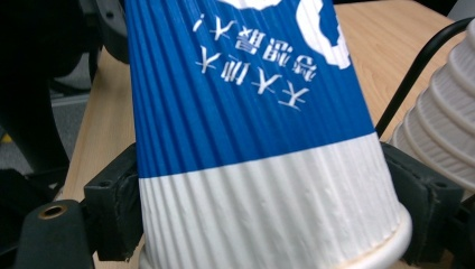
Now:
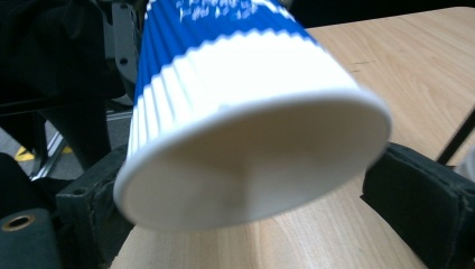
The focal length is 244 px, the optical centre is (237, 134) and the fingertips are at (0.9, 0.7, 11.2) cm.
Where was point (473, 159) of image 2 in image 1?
[398, 134]
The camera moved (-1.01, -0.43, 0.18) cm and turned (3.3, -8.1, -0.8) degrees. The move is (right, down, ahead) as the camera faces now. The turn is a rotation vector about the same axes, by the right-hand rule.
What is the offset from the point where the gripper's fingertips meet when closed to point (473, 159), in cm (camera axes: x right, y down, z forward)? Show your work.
In image 1: (398, 134)
Lens distortion: small
With the camera's turn undone = (398, 134) rotated by (-3.3, 8.1, 0.8) degrees = (453, 152)
Parallax in x = 453 - 473 = -20 px
Pixels from centre = 453 - 237 = 216 px
Depth = (focal length * move right - pixels from centre * move ahead) / parallax = (244 * (-1.01) - 216 * 0.18) / (-20) = (-246.44 - 38.88) / (-20) = -285.32 / (-20) = 14.3 cm
Right of the camera ≈ 14.0 cm
Down from the camera ≈ 1.5 cm
Offset = (right, down, depth) - fingertips = (14.0, 1.5, 14.3) - (0.9, 0.7, 11.2) = (13.1, 0.8, 3.1) cm
Would closing now pinch that exact spot? no
